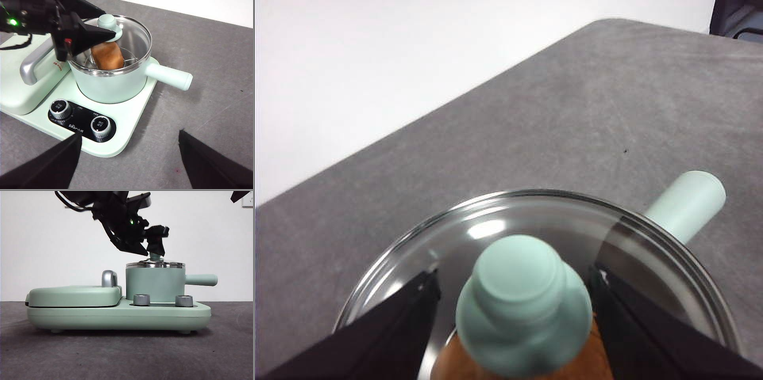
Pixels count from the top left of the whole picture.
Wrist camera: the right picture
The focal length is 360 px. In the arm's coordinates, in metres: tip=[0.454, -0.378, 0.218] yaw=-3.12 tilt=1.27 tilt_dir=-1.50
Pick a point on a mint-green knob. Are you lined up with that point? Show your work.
Mint-green knob: at (522, 305)
Where the gripper would land if lowered straight down: (518, 276)
Error right in the picture ≈ 0.002 m
Error up in the picture ≈ -0.013 m
Picture right, in the arm's axes = (cos(yaw), sin(yaw)) = (cos(-3.12), sin(-3.12)) = (-1.000, -0.022)
Picture up, in the arm's axes = (-sin(yaw), cos(yaw)) = (0.022, -1.000)
Move = error right × picture right + error up × picture up = 0.002 × (-1.000, -0.022) + (-0.013) × (0.022, -1.000) = (-0.002, 0.013) m
Target = tip + move = (0.454, -0.378) + (-0.002, 0.013) = (0.452, -0.365) m
Distance to move = √((-0.002)² + 0.013²) = 0.013 m
Lined up (within 0.02 m)? 0.013 < 0.02, so yes
